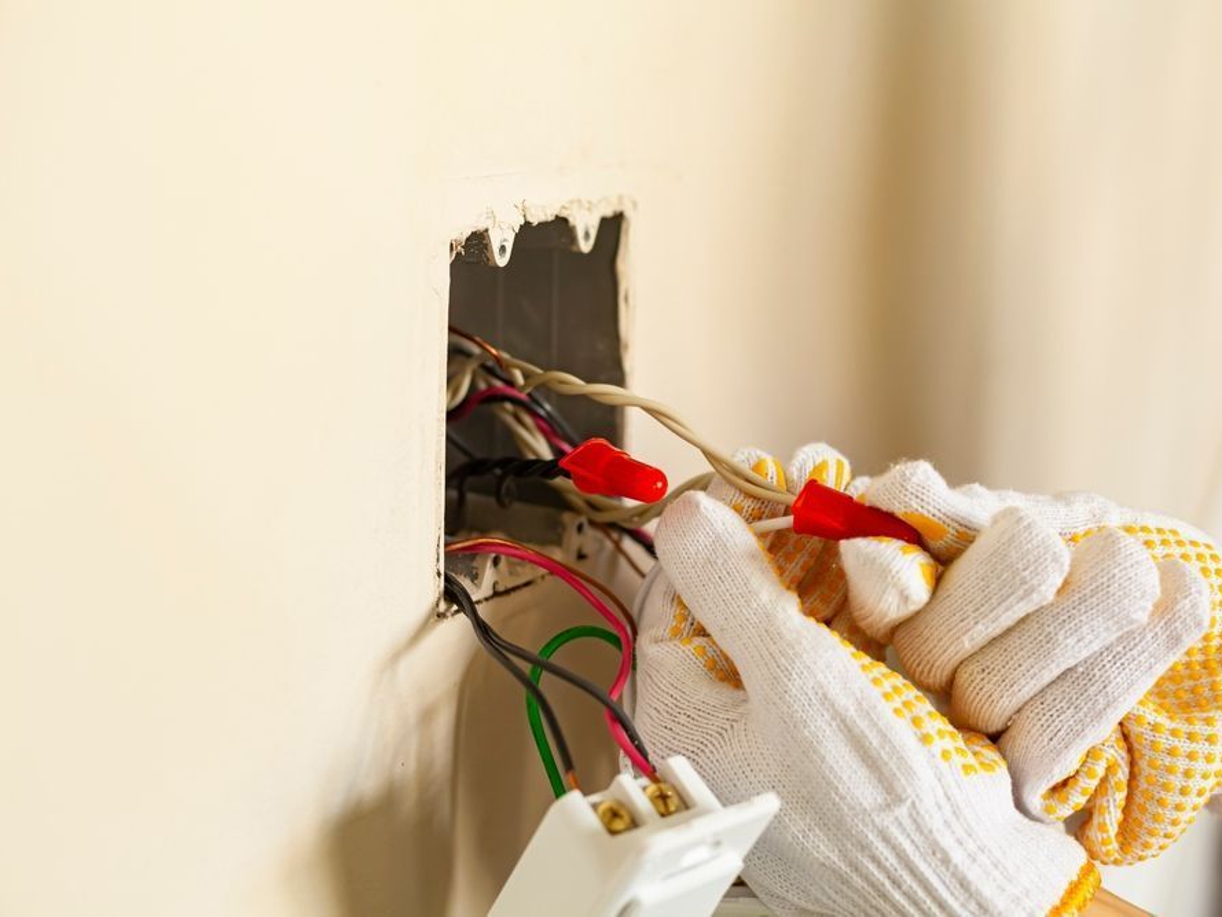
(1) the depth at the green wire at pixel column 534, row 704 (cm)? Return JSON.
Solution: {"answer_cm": 53.6}
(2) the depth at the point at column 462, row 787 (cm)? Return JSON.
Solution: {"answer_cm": 56.3}
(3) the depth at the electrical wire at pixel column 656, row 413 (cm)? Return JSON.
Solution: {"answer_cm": 58.9}
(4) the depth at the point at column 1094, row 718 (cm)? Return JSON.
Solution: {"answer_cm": 51.4}
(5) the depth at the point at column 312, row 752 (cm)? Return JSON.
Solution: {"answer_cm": 49.6}
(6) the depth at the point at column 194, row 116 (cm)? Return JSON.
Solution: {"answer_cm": 43.0}
